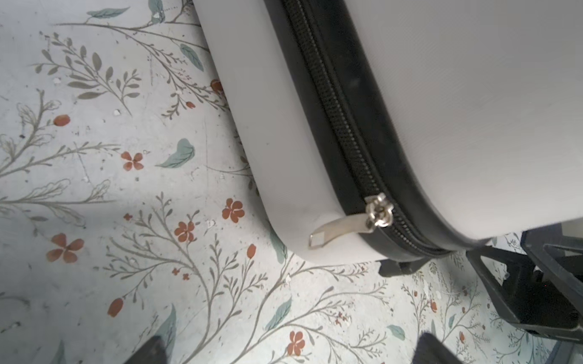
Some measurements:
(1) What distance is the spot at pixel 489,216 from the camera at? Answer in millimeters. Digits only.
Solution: 108
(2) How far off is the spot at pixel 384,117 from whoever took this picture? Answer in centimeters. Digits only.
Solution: 10.9
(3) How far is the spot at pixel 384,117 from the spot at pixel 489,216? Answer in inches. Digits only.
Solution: 2.1
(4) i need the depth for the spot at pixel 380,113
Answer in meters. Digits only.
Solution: 0.110
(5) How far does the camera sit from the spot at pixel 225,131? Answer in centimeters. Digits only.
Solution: 21.7
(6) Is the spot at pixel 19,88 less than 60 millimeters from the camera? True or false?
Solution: False
